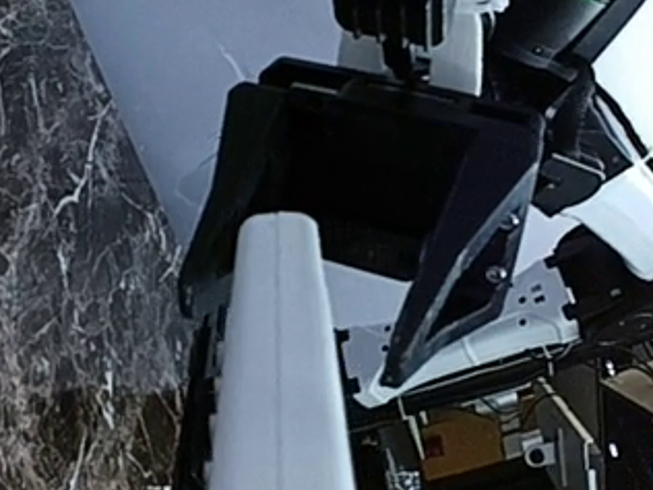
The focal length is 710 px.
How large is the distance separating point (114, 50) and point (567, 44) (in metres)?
0.506

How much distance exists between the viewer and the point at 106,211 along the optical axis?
21.66 inches

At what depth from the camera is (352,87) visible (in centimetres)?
23.6

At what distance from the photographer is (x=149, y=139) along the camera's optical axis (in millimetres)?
719

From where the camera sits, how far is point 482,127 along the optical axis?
216 mm

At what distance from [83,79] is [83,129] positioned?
0.055 m

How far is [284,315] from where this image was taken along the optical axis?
0.357 ft

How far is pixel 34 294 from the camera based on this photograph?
40.8 centimetres

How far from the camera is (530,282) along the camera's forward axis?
555mm

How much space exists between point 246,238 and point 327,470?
62 mm

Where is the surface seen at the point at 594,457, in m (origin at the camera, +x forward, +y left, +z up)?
(0.837, -0.340, -0.275)

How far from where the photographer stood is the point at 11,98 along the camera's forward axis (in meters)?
0.437

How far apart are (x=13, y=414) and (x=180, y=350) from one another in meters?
0.285

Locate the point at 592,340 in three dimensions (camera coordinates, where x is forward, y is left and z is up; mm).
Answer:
(539, -212, -79)

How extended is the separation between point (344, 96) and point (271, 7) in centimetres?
47.0

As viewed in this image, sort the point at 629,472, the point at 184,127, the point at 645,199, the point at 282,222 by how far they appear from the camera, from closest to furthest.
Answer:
the point at 282,222 → the point at 645,199 → the point at 184,127 → the point at 629,472

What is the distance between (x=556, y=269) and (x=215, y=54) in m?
0.384

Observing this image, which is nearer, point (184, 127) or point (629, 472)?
point (184, 127)

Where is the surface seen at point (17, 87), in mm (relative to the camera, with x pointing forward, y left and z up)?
(447, 212, 105)

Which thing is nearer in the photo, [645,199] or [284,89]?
[284,89]

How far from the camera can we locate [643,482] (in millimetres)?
5490

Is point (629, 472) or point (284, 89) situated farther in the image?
point (629, 472)

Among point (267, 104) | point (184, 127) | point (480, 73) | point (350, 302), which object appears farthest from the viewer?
point (350, 302)
